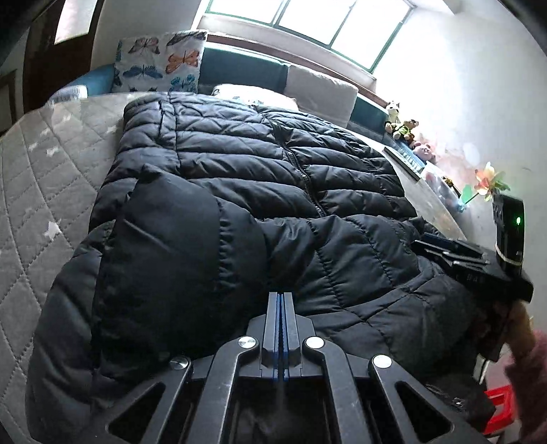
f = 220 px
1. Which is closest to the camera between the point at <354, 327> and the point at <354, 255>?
The point at <354, 327>
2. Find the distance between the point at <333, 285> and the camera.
Around 151mm
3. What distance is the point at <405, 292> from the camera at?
Around 156mm
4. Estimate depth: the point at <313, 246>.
Around 166mm
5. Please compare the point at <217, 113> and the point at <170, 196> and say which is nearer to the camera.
The point at <170, 196>
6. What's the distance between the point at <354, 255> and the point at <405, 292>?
Around 58mm
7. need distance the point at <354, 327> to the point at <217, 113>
Around 298mm
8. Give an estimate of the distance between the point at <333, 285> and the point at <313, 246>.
Around 34mm
